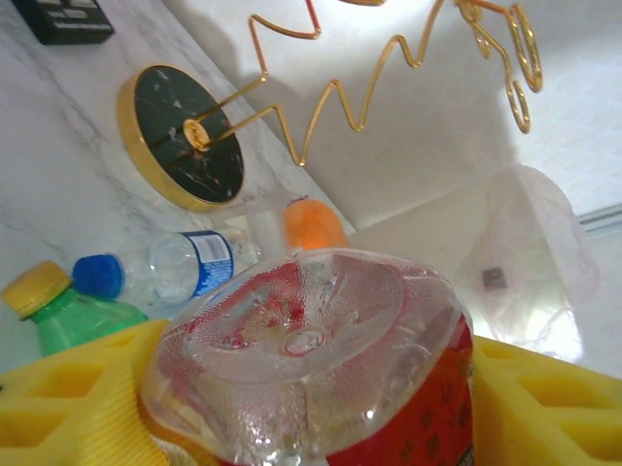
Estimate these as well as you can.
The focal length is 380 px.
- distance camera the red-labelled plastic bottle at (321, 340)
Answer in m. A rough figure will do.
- About 0.07 m.
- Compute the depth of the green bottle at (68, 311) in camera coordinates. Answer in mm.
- About 207 mm.
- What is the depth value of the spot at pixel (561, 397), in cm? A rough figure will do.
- About 7 cm.
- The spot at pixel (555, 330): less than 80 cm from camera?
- Yes.
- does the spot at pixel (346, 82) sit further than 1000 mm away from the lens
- No.
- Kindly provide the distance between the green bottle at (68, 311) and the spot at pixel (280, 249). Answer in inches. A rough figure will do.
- About 9 in.
